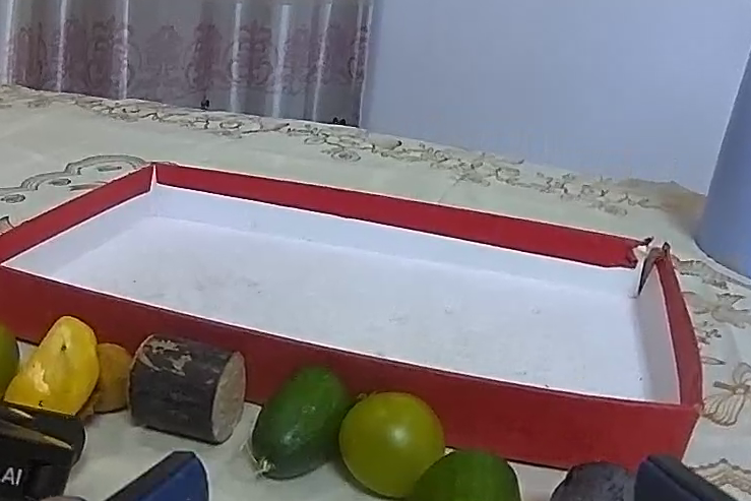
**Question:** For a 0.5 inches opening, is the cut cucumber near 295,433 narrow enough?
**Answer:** no

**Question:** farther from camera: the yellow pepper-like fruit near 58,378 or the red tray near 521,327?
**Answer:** the red tray

